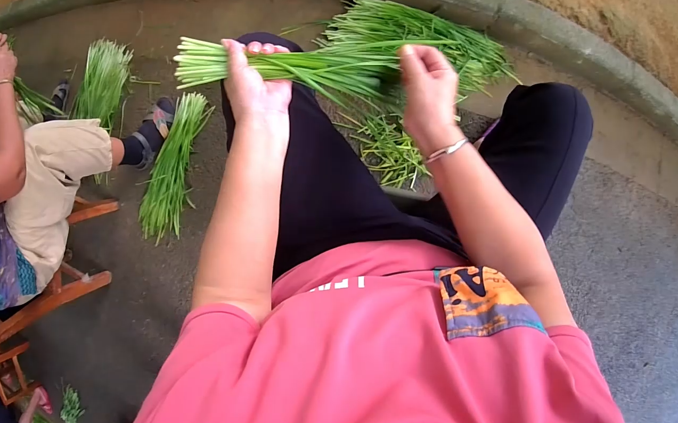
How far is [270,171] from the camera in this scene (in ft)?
1.096

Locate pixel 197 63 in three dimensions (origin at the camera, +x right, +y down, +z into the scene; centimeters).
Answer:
(-16.3, -17.6, 33.3)

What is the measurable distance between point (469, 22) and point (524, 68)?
22.5 cm

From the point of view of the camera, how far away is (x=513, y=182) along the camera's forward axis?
0.392 meters

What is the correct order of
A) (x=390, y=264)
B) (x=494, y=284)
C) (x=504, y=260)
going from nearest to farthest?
(x=494, y=284) < (x=504, y=260) < (x=390, y=264)

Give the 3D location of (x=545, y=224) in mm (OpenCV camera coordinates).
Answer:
(296, 18, 401)

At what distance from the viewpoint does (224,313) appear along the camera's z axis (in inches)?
10.53

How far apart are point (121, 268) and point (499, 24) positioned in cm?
139.5

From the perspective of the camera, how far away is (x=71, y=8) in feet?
2.541

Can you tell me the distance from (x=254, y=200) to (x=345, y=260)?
0.385 ft

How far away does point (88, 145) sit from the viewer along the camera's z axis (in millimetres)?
554

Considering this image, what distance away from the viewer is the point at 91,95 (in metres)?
0.824

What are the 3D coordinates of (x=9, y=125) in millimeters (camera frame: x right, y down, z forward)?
(-620, -167, 365)

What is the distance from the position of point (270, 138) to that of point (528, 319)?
0.956ft

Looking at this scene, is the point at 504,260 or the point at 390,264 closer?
the point at 504,260

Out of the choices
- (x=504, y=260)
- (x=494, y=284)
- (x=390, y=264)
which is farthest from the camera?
(x=390, y=264)

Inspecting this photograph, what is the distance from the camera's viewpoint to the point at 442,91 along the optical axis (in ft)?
1.028

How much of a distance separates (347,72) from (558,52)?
741 millimetres

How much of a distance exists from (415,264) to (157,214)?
81.9 centimetres

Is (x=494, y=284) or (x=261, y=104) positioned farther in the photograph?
(x=261, y=104)

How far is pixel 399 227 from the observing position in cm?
40.0

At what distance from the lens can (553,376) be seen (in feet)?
0.550
